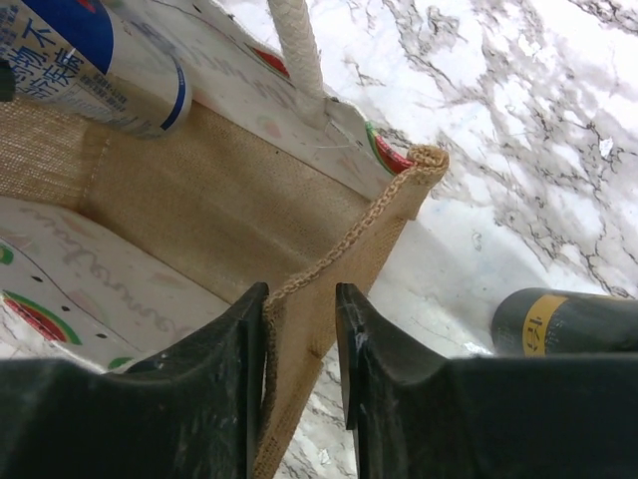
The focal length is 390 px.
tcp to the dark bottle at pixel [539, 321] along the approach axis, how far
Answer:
Along the tool axis, the dark bottle at pixel [539, 321] sits beyond the tool tip by 8 mm.
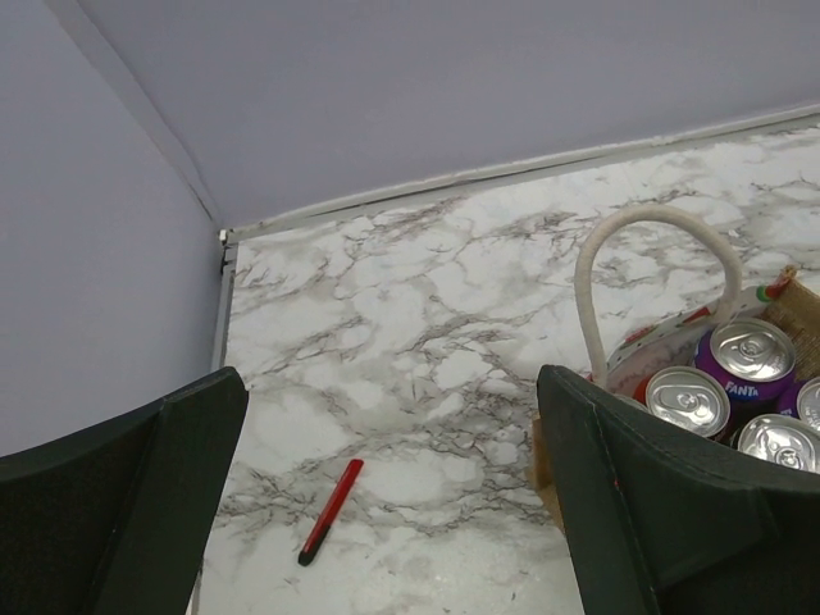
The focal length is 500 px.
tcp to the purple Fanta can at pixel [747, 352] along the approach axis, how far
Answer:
Along the tool axis, the purple Fanta can at pixel [747, 352] sits beyond the tool tip by 125 mm.
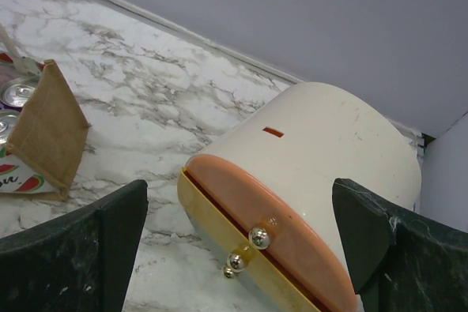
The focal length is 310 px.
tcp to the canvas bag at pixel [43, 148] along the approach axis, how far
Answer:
Along the tool axis, the canvas bag at pixel [43, 148] sits beyond the tool tip by 170 mm.
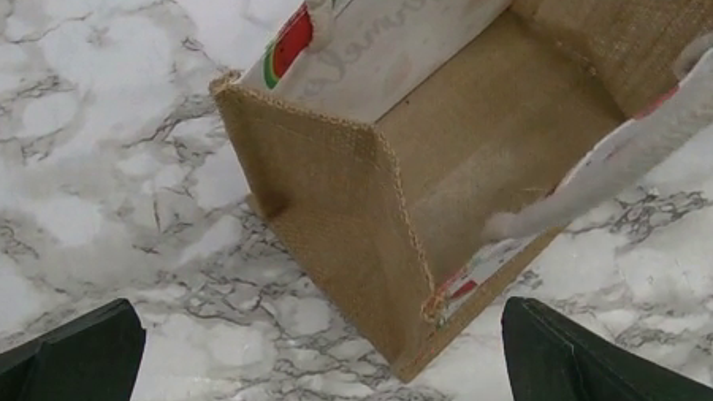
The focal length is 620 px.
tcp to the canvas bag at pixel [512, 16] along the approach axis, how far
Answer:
Along the tool axis, the canvas bag at pixel [512, 16] sits beyond the tool tip by 279 mm.
